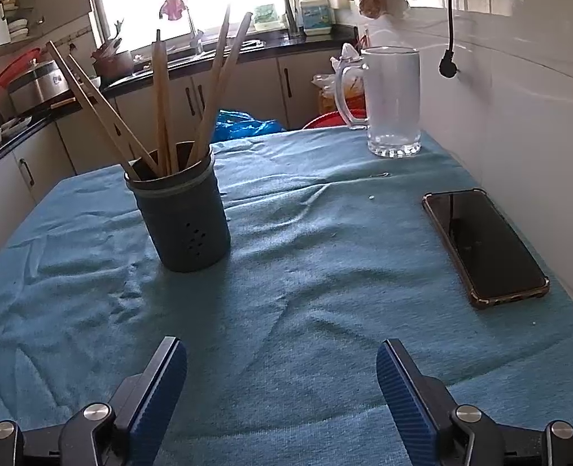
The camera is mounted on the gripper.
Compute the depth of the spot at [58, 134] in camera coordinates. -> 138.2 cm
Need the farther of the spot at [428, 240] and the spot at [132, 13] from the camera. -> the spot at [132, 13]
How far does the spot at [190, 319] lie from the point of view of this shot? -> 27.3 cm
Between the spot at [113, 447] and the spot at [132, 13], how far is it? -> 225.6 cm
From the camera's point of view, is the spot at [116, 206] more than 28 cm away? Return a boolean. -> true
